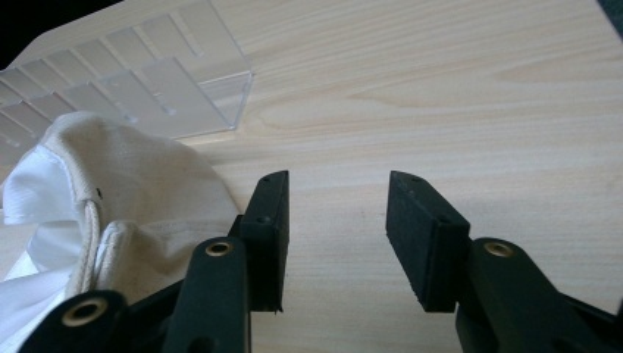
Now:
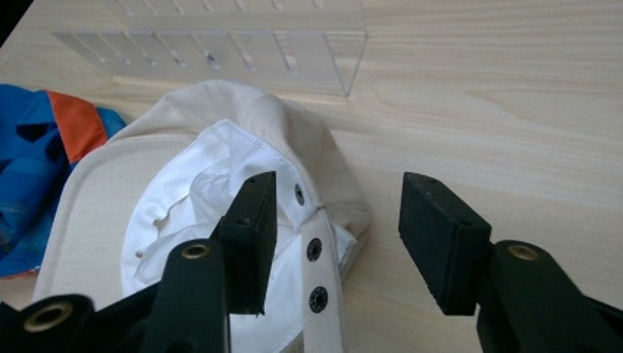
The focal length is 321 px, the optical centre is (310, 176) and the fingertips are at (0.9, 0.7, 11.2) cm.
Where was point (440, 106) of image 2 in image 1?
[324, 116]
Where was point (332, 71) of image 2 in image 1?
[204, 100]
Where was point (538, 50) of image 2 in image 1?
[407, 47]
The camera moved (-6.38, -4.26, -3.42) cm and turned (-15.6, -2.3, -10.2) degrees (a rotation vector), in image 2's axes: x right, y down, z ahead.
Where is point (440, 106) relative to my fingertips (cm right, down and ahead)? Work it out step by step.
Match in image 1: (324, 116)
Lens distortion: small
With the camera's turn undone = (324, 116) rotated by (15.6, 2.3, 10.2) degrees = (359, 23)
Disparity in y = 23 − 106 = -83 px
Pixels from centre = 23 − 176 = -153 px
Depth = (focal length × move down − pixels from centre × move ahead) ÷ disparity = (321 × (-4.26) − (-153) × (-3.42)) ÷ (-83) = (-1367.46 − 523.26) ÷ (-83) = -1890.72 ÷ (-83) = 22.8 cm
Right of the camera = (x − centre x) × depth ÷ focal length = (440 − 310) × 22.8 ÷ 321 = 9.2 cm
Down from the camera = (y − centre y) × depth ÷ focal length = (106 − 176) × 22.8 ÷ 321 = -5.0 cm
Offset = (right, down, depth) − fingertips = (9.2, -5.0, 22.8) − (0.9, 0.7, 11.2) = (8.3, -5.7, 11.6) cm
Between the fingers? no
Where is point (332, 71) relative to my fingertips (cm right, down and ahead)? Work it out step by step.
Match in image 1: (204, 100)
Lens distortion: small
With the camera's turn undone = (204, 100) rotated by (15.6, 2.3, 10.2) degrees = (231, -19)
Disparity in x = 231 − 332 = -101 px
Pixels from centre = 231 − 310 = -79 px
Depth = (focal length × move right − pixels from centre × move ahead) ÷ disparity = (321 × (-6.38) − (-79) × (-3.42)) ÷ (-101) = (-2047.98 − 270.18) ÷ (-101) = -2318.16 ÷ (-101) = 23.0 cm
Right of the camera = (x − centre x) × depth ÷ focal length = (332 − 310) × 23.0 ÷ 321 = 1.6 cm
Down from the camera = (y − centre y) × depth ÷ focal length = (71 − 176) × 23.0 ÷ 321 = -7.5 cm
Offset = (right, down, depth) − fingertips = (1.6, -7.5, 23.0) − (0.9, 0.7, 11.2) = (0.7, -8.2, 11.8) cm
Between the fingers? no
